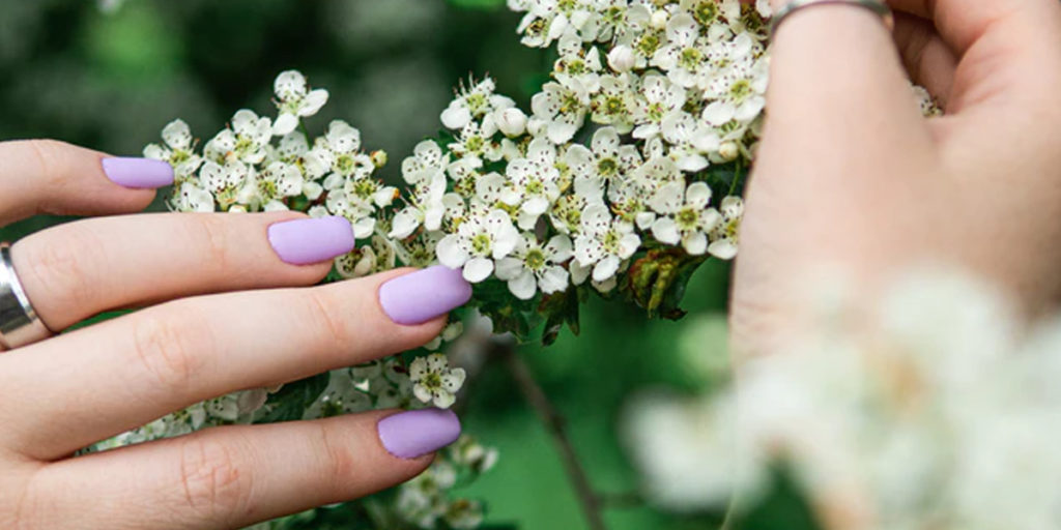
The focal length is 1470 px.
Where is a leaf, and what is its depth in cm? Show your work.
Location: (661, 281)
Endpoints: (641, 306), (684, 252)
Size in pixels = sqrt((684 - 641)**2 + (306 - 252)**2) = 69 px
True size ~ 1.3 cm
Distance from the camera = focal length * true size / size in pixels = 1470 * 1.3 / 69 = 27.7 cm
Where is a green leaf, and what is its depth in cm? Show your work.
Location: (293, 400)
Endpoints: (255, 422), (327, 377)
Size in pixels = sqrt((327 - 255)**2 + (422 - 377)**2) = 85 px
True size ~ 1.6 cm
Distance from the camera = focal length * true size / size in pixels = 1470 * 1.6 / 85 = 27.7 cm
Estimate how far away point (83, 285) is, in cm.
26.2
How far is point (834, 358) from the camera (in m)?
0.183
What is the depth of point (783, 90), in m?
0.239
